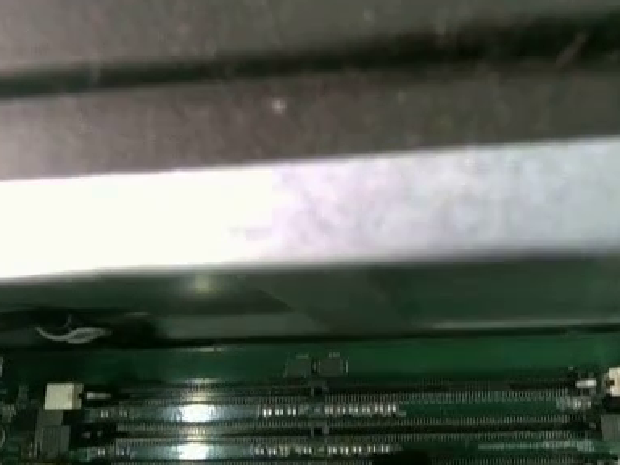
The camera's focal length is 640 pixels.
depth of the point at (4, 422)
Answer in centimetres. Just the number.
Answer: 18.9
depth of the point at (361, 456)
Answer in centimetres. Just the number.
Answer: 16.5
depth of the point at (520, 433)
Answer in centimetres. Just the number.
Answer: 15.7
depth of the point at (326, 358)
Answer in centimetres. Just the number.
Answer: 17.4
